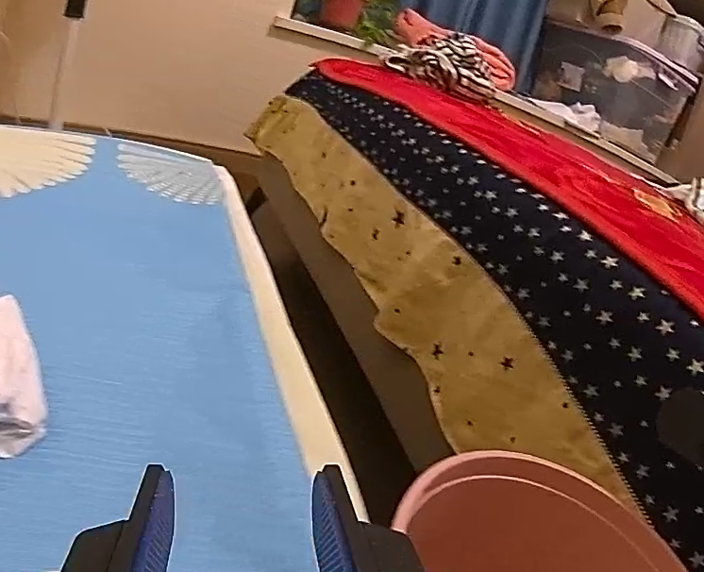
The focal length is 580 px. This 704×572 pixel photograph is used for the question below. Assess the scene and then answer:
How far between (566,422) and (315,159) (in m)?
0.703

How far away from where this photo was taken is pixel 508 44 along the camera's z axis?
2.448 metres

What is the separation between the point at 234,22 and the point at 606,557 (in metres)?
1.548

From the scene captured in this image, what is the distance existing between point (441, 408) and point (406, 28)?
5.947 feet

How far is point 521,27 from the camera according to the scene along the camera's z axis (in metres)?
2.423

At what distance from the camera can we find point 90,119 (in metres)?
1.450

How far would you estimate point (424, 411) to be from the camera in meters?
0.611

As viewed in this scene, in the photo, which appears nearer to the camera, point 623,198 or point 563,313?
point 563,313

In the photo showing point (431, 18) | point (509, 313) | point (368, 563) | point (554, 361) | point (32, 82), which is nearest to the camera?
point (368, 563)

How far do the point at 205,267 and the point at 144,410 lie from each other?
0.505 feet

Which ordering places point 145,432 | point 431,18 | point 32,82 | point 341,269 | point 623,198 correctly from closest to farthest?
1. point 145,432
2. point 623,198
3. point 341,269
4. point 32,82
5. point 431,18

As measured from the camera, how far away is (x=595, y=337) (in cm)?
43.4

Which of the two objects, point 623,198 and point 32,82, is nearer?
point 623,198

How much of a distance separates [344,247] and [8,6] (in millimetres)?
1168

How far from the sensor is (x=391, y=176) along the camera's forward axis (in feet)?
2.503

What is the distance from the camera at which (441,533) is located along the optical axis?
1.115 ft

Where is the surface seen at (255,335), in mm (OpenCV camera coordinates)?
(-57, 29, 339)

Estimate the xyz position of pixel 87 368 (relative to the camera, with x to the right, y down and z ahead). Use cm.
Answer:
(-13.4, 4.1, 27.2)

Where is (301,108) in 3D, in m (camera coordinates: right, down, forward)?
(-0.093, -0.362, 1.147)

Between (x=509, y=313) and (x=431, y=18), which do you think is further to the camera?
(x=431, y=18)

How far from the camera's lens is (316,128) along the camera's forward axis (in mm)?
1046

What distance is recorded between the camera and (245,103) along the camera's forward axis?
1627 millimetres

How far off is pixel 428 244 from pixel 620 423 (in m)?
0.310
